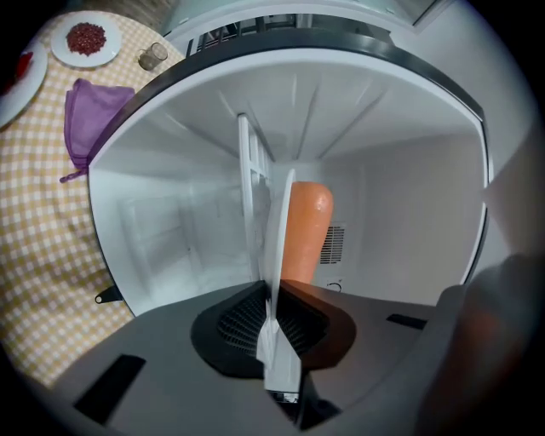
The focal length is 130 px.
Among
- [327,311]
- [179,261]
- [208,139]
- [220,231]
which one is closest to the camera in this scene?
[327,311]

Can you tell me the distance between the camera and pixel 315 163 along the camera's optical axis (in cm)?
21.4

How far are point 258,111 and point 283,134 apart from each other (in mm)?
46

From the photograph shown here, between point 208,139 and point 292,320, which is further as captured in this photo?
point 208,139

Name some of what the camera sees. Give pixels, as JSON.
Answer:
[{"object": "plate", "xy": [275, 255]}]

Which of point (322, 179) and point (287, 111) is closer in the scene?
point (287, 111)

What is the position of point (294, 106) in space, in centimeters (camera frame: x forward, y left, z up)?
(6.9, -1.5, 7.4)

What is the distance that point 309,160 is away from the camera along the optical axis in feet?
0.681

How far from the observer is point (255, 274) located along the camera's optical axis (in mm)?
114

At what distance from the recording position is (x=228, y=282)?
293 mm

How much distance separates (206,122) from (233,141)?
0.147ft

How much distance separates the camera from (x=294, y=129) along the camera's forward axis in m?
0.102

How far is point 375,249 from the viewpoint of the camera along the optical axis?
18.8cm

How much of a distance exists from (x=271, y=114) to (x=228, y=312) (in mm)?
132

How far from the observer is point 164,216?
0.185m

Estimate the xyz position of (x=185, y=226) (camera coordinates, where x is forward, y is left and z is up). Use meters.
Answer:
(0.229, 0.173, -0.020)

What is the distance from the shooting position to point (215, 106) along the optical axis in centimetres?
6.2

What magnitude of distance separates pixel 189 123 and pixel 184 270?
256 mm
